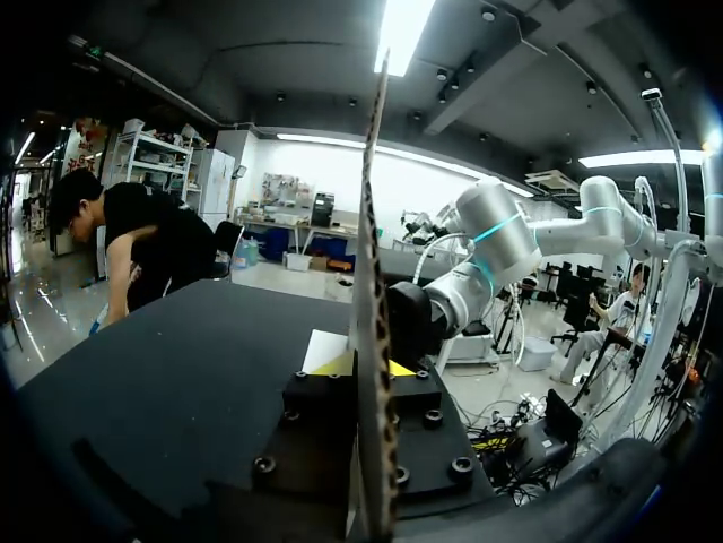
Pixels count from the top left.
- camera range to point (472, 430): 3.4 feet.
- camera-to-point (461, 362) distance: 5.6 feet.
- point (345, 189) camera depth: 15.3 feet.
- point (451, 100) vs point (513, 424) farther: Point (451, 100).
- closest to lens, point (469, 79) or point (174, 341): Point (174, 341).
